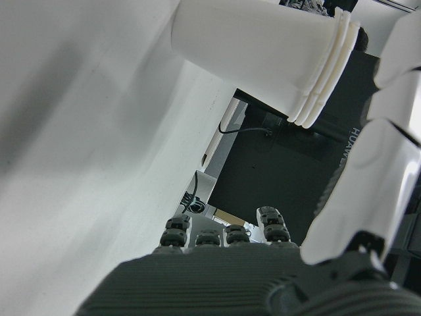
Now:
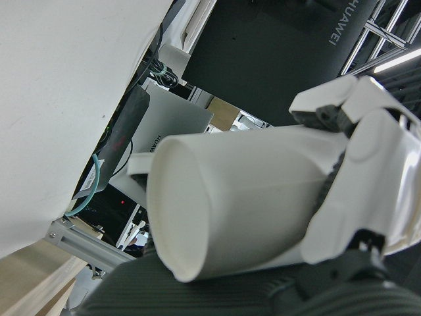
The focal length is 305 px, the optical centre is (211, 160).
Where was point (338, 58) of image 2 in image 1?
hidden
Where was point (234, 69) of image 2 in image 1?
[256, 194]
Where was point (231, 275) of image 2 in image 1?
moved
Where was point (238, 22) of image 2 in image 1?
[256, 153]
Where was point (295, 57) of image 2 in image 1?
[310, 181]
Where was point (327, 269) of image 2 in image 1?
on the gripper
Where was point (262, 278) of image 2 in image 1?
on the gripper
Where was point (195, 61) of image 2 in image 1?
[219, 188]
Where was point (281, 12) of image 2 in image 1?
[292, 143]
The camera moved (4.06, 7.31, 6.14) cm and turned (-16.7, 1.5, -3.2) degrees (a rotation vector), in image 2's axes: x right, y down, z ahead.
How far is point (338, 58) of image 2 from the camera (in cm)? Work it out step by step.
Same point in image 1: hidden, so can't triangulate
Estimated depth ≈ 67.4 cm
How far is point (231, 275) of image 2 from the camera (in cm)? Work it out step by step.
Same point in image 1: it moved, so can't triangulate
Estimated depth ≈ 10.1 cm
